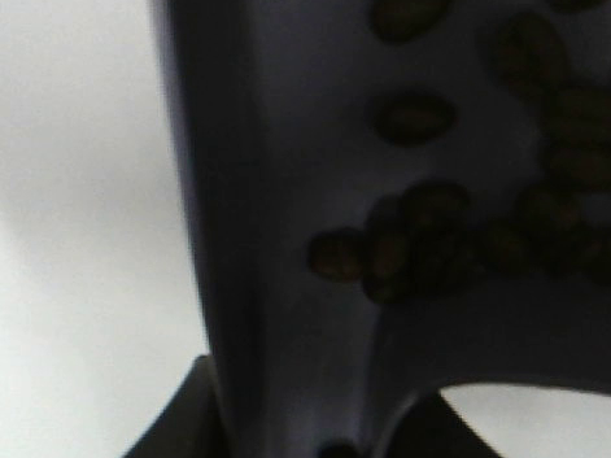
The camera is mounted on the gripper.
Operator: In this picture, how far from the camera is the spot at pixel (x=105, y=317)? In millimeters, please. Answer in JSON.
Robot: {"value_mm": 165}
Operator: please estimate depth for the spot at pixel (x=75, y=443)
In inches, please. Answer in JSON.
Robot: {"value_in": 7.9}
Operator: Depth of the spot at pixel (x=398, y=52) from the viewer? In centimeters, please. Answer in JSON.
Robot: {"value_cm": 10.2}
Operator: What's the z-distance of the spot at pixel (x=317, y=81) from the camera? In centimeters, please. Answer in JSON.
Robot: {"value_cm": 10.4}
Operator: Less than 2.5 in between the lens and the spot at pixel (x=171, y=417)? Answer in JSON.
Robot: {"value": false}
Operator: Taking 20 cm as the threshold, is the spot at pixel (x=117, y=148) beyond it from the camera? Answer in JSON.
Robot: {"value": false}
